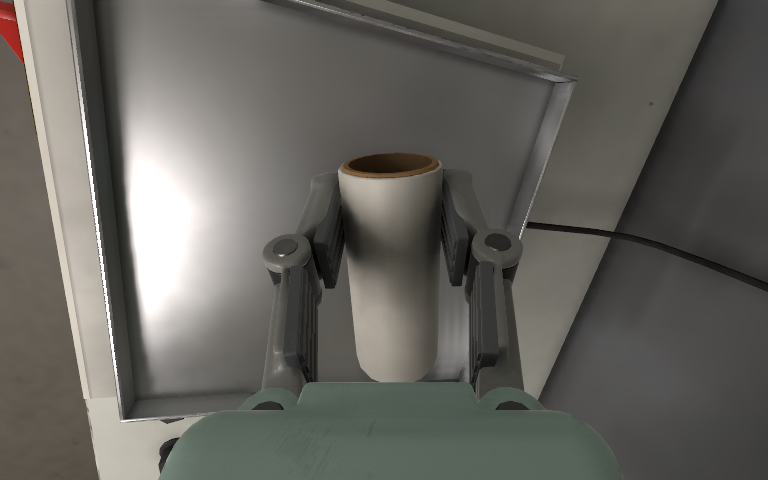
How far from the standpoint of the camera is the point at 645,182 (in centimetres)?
45.2

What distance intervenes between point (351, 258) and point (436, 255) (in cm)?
3.4

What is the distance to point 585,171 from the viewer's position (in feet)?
1.382

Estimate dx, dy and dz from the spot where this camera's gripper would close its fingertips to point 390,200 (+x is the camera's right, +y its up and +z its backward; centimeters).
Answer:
(-0.1, 0.3, 2.3)

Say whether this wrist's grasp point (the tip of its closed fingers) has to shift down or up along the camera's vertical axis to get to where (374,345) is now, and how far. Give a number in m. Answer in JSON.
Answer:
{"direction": "down", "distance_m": 0.056}

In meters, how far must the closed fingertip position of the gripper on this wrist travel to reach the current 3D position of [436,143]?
0.101

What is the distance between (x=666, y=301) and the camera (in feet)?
1.373

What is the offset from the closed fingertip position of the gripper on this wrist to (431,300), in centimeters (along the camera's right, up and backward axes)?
(1.7, -3.6, -0.4)

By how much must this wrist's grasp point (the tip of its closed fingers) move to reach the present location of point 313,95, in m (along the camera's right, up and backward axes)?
(-0.043, 0.071, -0.051)

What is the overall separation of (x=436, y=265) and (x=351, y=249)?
0.117ft

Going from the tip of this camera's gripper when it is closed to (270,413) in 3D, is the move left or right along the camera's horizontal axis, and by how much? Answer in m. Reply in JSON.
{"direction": "left", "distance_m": 0.022}

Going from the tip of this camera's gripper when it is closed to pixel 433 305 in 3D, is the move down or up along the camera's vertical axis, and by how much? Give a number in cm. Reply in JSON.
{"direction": "down", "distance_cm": 3.9}

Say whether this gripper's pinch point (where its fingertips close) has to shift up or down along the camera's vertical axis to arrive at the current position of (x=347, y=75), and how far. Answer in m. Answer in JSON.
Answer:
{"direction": "up", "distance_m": 0.082}

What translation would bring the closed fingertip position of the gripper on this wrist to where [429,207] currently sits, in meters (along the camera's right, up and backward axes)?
(0.013, 0.001, 0.015)

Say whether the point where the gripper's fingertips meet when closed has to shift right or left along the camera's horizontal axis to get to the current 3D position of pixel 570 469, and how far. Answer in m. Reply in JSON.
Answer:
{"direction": "right", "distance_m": 0.023}

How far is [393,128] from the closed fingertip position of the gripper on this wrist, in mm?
91

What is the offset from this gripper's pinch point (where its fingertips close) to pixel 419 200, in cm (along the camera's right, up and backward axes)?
(0.9, 0.3, 2.0)

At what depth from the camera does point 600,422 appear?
48.9cm

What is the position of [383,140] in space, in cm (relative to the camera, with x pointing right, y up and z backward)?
(0.0, 6.2, -20.7)

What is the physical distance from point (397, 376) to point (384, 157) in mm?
97
